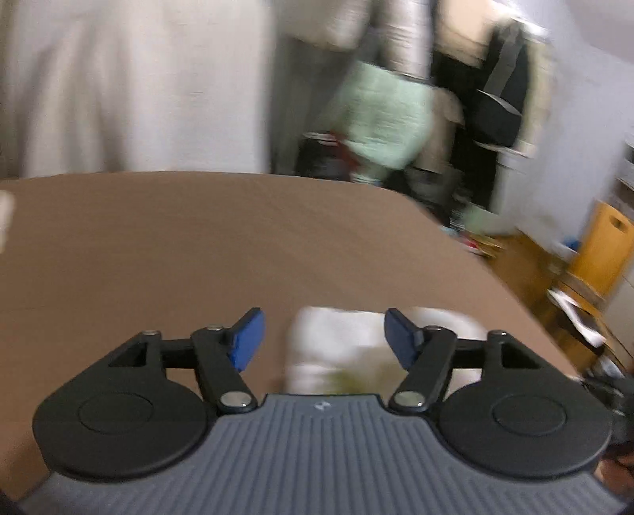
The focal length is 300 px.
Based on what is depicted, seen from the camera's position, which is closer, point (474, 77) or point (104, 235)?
point (104, 235)

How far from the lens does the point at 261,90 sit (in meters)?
0.881

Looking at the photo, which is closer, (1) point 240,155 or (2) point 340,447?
(2) point 340,447

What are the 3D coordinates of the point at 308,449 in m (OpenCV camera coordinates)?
(-0.002, 0.036, 0.049)

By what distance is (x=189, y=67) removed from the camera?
71.5 centimetres

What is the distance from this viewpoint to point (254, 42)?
2.536 feet

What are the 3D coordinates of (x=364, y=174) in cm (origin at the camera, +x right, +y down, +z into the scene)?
(21.8, -40.0, 141.6)

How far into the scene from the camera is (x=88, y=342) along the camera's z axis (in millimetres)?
268

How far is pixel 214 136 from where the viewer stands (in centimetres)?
87.5

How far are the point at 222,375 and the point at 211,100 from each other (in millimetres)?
960

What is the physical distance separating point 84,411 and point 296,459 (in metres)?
0.050

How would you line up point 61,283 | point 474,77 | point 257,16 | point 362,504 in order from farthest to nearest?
point 474,77, point 257,16, point 61,283, point 362,504

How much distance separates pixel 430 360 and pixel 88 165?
1040 millimetres

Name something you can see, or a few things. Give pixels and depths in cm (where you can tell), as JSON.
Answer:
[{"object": "garment", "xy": [337, 349]}, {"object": "pale green jacket", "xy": [388, 115]}, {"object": "white covered chair", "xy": [131, 87], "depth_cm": 63.9}, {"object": "wooden chair", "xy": [602, 246]}]

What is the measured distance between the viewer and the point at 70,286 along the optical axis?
312 millimetres

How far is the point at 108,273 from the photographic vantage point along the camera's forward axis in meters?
0.356

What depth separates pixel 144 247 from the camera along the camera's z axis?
41.9 centimetres

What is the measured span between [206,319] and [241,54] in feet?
2.774
